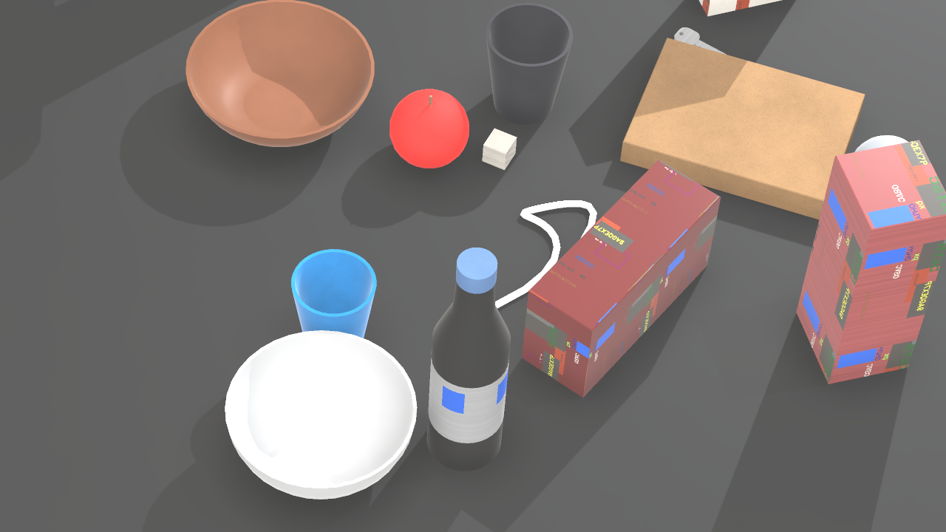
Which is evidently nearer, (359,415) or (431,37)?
(359,415)

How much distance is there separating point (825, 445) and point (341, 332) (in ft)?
1.320

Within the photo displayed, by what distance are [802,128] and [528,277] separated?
0.289 meters

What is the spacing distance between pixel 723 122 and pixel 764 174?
67 millimetres

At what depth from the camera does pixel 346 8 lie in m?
2.258

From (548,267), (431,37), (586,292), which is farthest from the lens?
(431,37)

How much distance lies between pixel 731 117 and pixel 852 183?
11.42 inches

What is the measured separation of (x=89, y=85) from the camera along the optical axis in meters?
2.185

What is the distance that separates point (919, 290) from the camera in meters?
1.942

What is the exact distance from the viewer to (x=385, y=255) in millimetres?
2081

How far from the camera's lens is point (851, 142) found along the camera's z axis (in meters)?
2.183

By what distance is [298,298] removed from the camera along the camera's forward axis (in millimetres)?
1953

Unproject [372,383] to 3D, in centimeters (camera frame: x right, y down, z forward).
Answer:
(-8.1, 9.4, 196.5)

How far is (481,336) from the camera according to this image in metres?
1.826

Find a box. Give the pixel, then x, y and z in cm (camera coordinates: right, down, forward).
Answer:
(619, 278), at (11.8, 1.0, 195.9)

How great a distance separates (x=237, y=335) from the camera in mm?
2022

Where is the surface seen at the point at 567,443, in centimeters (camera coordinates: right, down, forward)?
(7.6, 14.3, 197.0)
